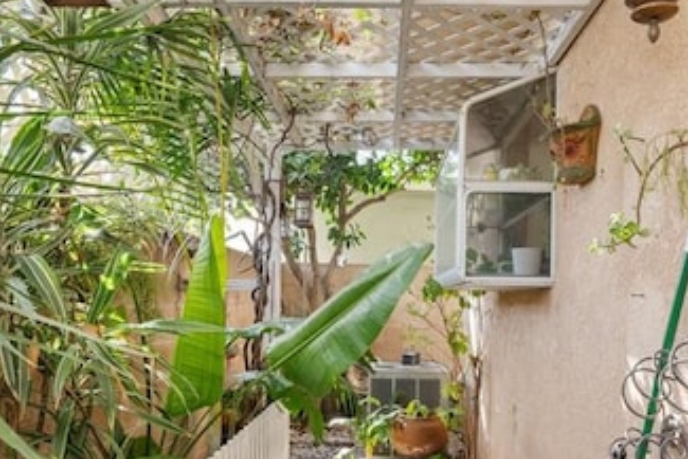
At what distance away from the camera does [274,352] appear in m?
2.42

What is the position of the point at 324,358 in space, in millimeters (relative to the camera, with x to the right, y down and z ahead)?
(-71, 547, 2365)

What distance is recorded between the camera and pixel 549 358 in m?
2.86

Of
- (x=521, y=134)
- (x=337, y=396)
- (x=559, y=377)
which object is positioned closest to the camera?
(x=559, y=377)

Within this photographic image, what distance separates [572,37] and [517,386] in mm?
2040

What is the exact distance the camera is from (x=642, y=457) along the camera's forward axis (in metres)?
1.47

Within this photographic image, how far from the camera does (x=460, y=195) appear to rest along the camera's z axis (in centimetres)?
324

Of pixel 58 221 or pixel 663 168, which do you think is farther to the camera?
pixel 58 221

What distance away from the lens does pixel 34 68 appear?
7.22 feet

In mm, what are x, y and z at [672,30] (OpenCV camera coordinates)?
(1001, -595, 1735)

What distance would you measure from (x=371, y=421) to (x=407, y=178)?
290cm

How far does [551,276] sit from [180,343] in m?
1.86

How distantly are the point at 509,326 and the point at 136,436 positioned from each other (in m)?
2.45

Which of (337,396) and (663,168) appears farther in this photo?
(337,396)

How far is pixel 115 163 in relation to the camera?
211 centimetres

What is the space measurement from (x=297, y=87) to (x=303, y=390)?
226 cm

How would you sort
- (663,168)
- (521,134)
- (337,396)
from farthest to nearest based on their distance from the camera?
(337,396)
(521,134)
(663,168)

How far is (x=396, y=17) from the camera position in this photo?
10.1 feet

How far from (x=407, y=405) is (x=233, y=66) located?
3.19m

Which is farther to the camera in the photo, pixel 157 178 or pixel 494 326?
pixel 494 326

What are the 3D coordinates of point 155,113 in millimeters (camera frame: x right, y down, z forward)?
(-567, -343, 1916)

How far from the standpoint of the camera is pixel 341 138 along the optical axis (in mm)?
5187

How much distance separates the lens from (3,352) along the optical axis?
156 centimetres
